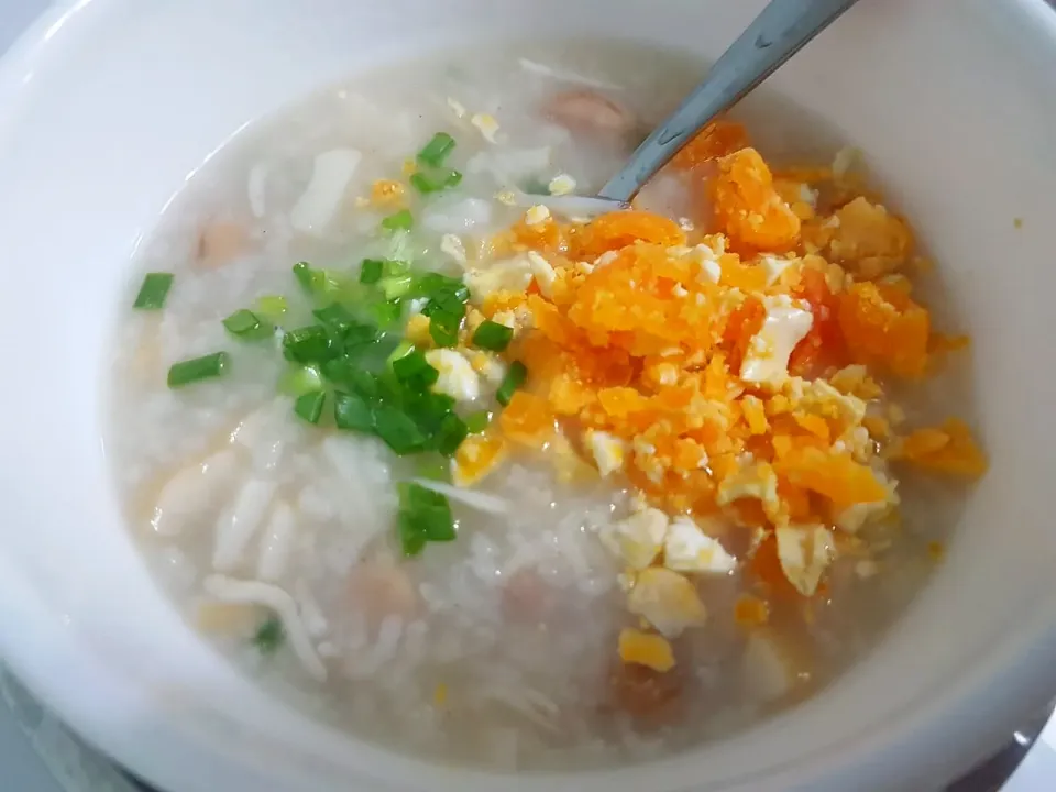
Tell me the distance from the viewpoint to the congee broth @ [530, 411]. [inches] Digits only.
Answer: 8.7
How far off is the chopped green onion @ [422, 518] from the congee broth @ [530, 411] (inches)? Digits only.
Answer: 0.9
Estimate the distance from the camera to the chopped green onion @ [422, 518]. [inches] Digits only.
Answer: 8.5
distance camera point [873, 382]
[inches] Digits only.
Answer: 8.8
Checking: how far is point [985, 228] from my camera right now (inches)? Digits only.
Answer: 8.9
